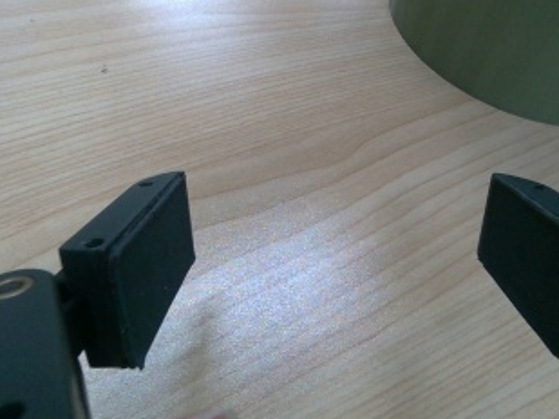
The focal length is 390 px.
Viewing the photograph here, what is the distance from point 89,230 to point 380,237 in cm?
10.4

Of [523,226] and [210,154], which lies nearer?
[523,226]

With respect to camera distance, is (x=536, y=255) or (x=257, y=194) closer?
(x=536, y=255)

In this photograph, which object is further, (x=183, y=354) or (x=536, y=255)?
(x=183, y=354)

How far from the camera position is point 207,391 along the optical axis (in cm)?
11.9

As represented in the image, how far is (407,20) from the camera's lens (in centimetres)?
20.2

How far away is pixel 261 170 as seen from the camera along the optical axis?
0.16m

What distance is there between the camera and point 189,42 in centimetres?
19.7

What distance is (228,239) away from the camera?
145 millimetres

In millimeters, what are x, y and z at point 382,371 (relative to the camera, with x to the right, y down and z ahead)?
(33, 52, 124)

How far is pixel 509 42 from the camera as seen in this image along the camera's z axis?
160mm

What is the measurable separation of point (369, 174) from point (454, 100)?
0.226 feet

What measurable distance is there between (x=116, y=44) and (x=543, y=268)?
198mm

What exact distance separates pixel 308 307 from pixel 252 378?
28mm

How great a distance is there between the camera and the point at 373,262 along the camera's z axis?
14.2 centimetres

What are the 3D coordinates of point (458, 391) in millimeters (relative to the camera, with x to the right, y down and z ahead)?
(58, 59, 121)

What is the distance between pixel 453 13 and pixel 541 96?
0.06 meters

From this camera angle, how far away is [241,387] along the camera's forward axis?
4.73 inches

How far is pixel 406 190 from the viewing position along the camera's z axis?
0.524 ft

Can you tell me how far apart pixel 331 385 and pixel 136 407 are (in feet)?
0.19

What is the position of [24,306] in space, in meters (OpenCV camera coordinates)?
(-0.040, 0.015, 0.066)

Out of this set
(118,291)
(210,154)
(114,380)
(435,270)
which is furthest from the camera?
(210,154)

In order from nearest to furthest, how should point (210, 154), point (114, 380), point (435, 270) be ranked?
point (114, 380)
point (435, 270)
point (210, 154)
